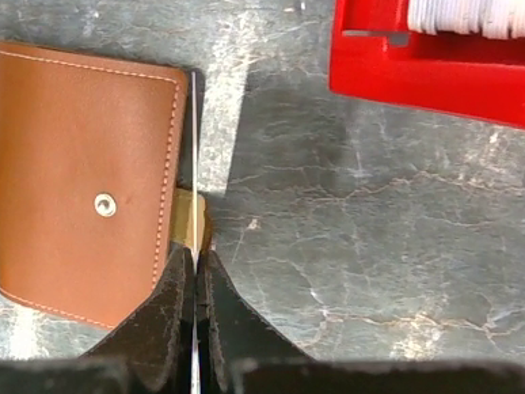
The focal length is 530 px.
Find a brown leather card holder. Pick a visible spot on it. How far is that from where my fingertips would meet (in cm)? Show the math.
Where the fingertips would meet: pixel (194, 264), depth: about 14.9 cm
Brown leather card holder: pixel (86, 141), depth: about 19.1 cm
Ahead = object depth - fingertip depth = 19.1 - 14.9 = 4.2 cm
Right of the fingertips: about -4.0 cm
Down from the fingertips: about -3.9 cm
Distance = sqrt(ahead^2 + right^2 + down^2) = sqrt(4.2^2 + (-4.0)^2 + (-3.9)^2) = 7.0 cm
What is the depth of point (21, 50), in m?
0.19
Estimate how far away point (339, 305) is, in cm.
18.9
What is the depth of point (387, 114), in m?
0.17
